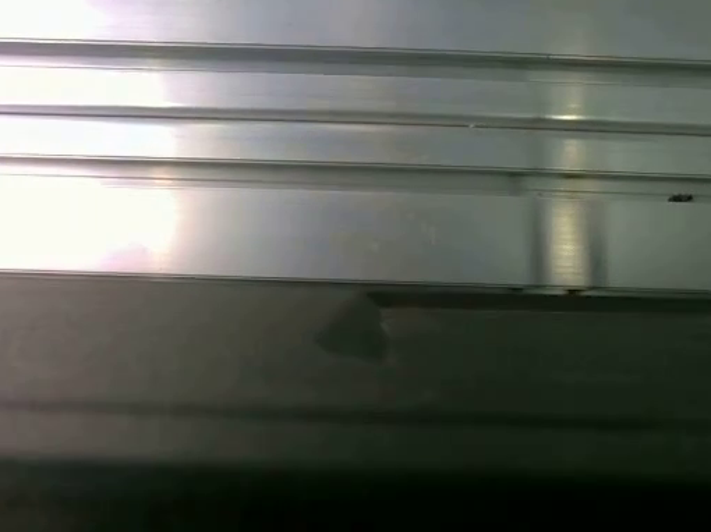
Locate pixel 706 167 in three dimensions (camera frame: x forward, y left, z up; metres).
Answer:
(0.192, -0.125, 0.035)

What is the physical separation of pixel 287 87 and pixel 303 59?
1.1 centimetres

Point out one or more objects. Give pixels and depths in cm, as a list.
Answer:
- slatted table (375, 114): 19.4 cm

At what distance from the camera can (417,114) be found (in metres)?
0.194

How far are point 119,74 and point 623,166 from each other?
0.181 metres

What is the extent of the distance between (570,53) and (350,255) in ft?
0.341

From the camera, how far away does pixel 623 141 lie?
19.3 cm

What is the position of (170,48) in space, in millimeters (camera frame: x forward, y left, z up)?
(191, 64, 75)

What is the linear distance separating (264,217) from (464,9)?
0.331ft

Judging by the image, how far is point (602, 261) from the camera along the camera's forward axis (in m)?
0.198

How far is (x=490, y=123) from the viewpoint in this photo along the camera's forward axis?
0.634ft

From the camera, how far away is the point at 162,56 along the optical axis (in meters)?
0.193

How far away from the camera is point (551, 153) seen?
0.634ft

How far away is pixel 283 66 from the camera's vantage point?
193mm

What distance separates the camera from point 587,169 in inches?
7.59
